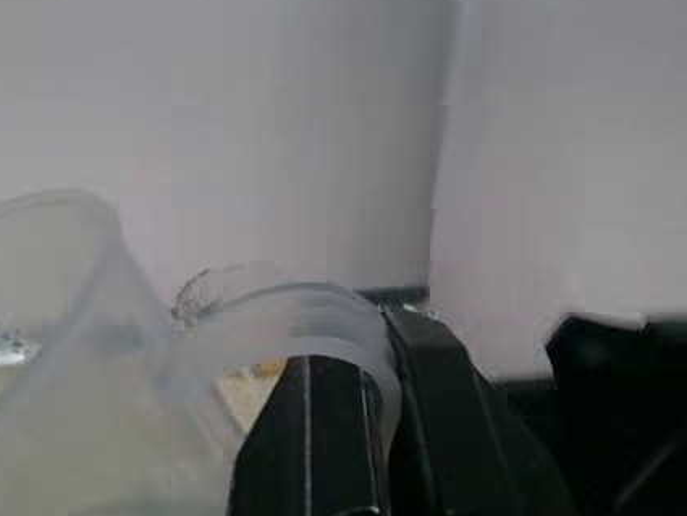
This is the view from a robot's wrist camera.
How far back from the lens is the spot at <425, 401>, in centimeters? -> 7.5 cm
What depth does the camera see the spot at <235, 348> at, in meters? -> 0.073 m
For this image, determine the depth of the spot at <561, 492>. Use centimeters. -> 7.0 cm
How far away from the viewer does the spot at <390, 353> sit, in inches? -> 3.2 in
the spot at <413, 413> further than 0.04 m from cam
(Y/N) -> Y
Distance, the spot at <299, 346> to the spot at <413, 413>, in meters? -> 0.015 m
